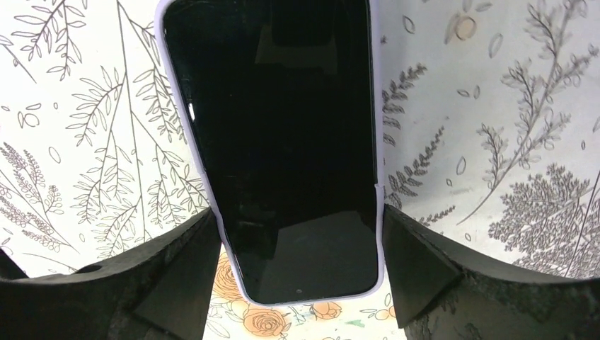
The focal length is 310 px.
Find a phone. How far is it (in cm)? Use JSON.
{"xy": [272, 60], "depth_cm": 10.6}
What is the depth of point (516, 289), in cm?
5.2
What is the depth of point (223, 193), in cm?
12.9
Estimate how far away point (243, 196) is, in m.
0.129
